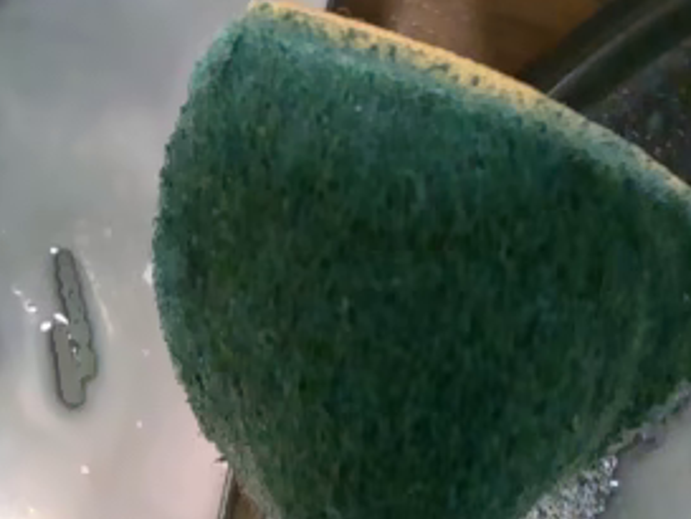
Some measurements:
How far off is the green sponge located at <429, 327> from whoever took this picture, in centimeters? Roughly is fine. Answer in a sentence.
From the lens, the green sponge located at <429, 327> is about 7 centimeters away.
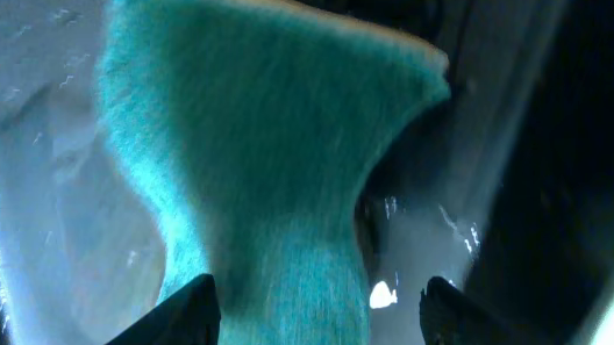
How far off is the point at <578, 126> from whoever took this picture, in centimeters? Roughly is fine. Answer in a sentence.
From the lens, the point at <578, 126> is about 10 centimeters away.
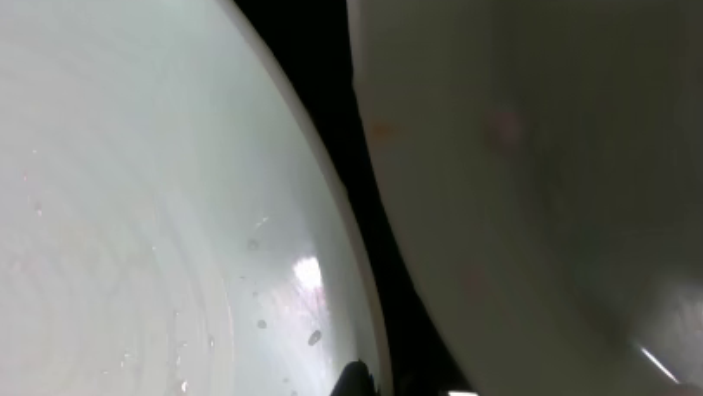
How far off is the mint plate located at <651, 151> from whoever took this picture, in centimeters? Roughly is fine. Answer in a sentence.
From the lens, the mint plate located at <651, 151> is about 8 centimeters away.
